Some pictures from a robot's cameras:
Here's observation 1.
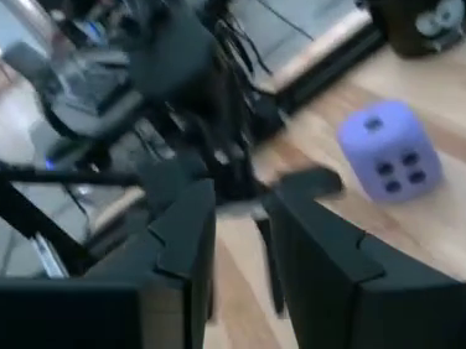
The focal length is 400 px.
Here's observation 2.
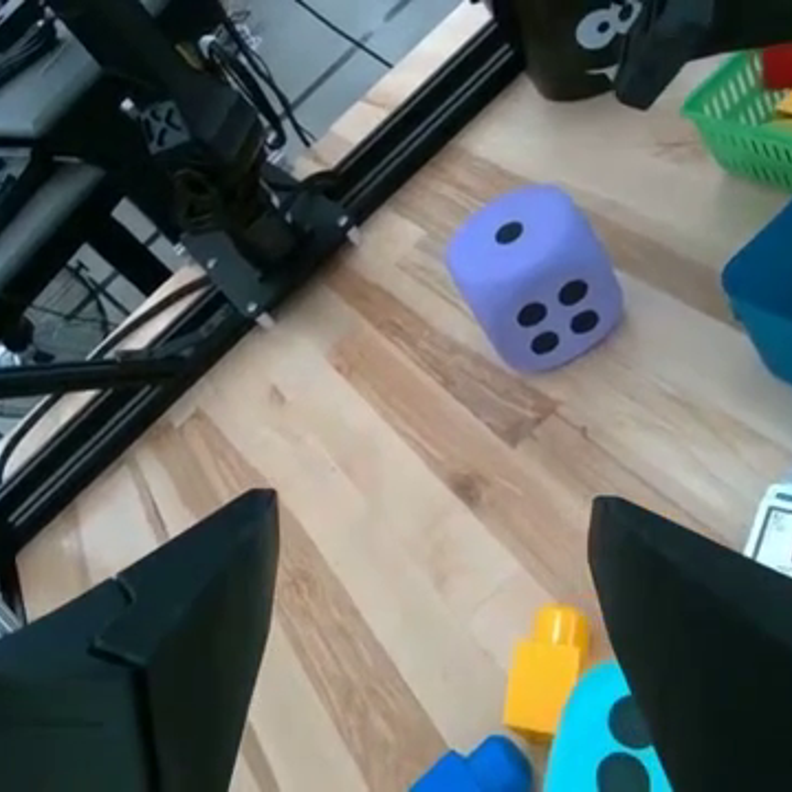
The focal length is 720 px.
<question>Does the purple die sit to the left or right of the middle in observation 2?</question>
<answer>right</answer>
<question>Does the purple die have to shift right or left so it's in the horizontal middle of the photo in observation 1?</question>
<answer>left</answer>
